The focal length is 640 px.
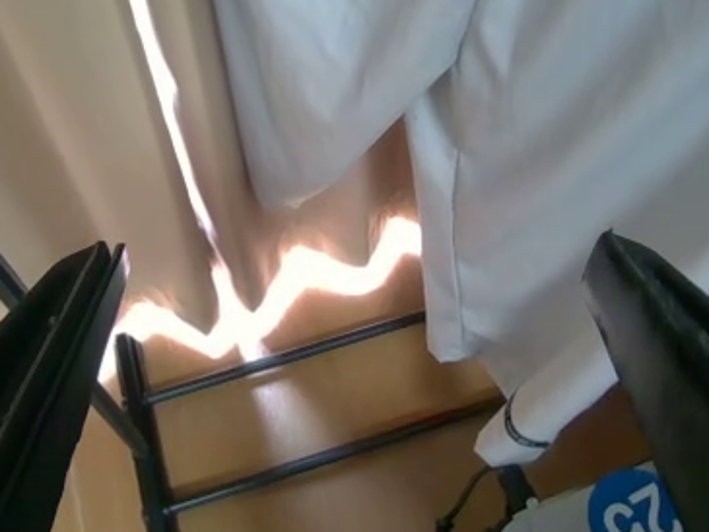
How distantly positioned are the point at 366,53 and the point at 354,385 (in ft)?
1.878

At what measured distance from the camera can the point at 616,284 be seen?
140 mm

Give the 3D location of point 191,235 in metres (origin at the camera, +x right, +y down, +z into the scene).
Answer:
(-0.201, -0.036, 0.761)

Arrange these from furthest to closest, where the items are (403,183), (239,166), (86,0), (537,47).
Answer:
(403,183), (239,166), (86,0), (537,47)

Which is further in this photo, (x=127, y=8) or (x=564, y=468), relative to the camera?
(x=564, y=468)

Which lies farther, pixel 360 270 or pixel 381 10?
pixel 360 270

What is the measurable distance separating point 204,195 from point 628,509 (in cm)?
54.2

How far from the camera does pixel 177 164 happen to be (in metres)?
0.667

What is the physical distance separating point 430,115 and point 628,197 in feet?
0.500

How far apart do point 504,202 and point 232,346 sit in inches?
22.50

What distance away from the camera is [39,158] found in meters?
0.647

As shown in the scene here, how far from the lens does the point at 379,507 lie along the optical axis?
823mm

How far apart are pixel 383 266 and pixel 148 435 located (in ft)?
1.382

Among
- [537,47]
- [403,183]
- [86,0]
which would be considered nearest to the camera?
[537,47]

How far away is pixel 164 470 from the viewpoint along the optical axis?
83.5 cm

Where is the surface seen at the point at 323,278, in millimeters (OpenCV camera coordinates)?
(-53, 20, 975)

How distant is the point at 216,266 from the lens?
842 millimetres

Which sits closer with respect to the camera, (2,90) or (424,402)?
(2,90)

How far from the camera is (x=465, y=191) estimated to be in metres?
0.509

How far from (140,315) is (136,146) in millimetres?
380

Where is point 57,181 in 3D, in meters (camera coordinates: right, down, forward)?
(-0.331, -0.094, 0.682)

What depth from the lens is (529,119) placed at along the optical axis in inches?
15.63

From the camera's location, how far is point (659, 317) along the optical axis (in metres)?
0.124
